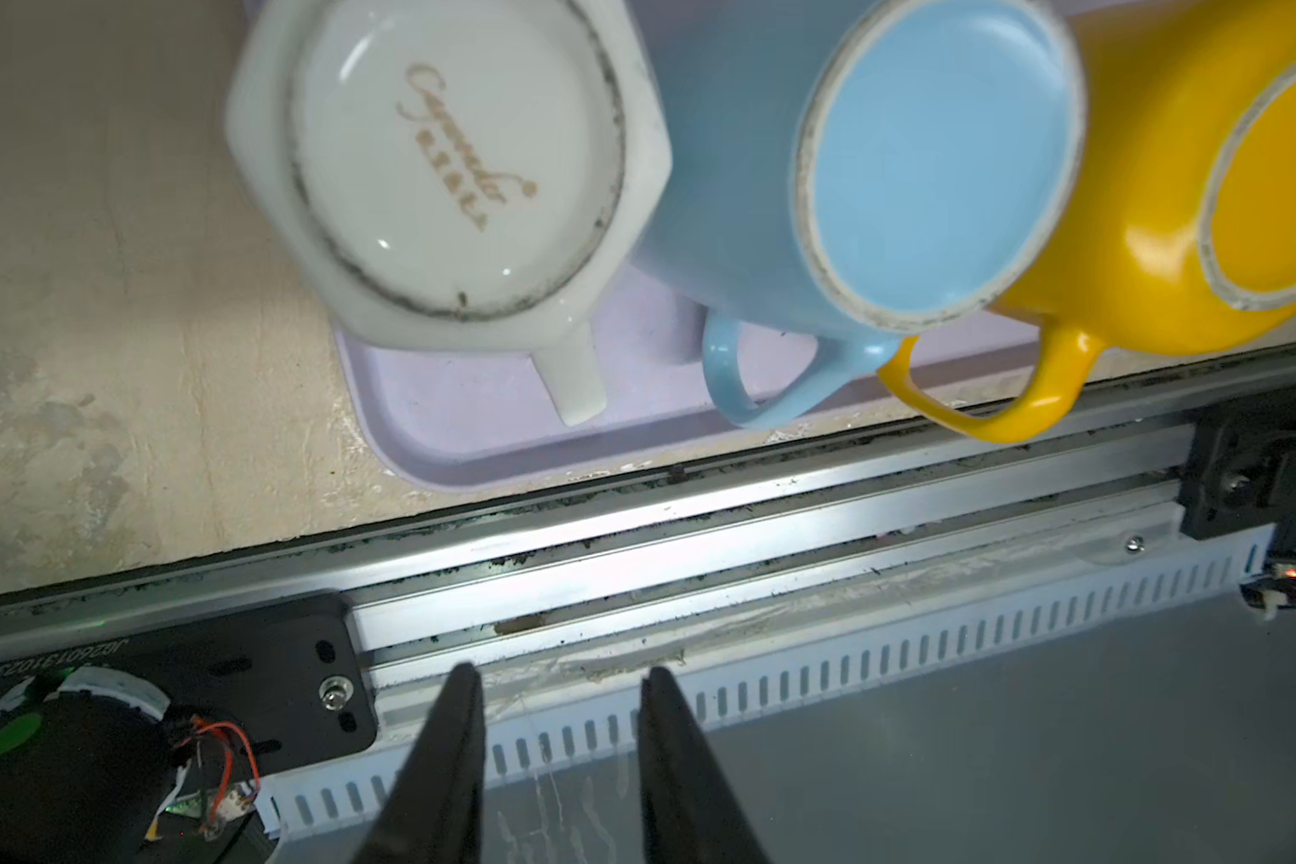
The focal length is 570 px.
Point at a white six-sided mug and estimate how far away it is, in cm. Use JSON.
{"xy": [451, 140], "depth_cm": 7.8}
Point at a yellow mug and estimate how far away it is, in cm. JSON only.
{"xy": [1251, 107], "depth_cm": 11.5}
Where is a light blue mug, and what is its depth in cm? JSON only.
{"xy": [876, 97], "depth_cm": 9.5}
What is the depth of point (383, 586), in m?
0.235
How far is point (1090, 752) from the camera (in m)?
0.346
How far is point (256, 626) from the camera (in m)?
0.217
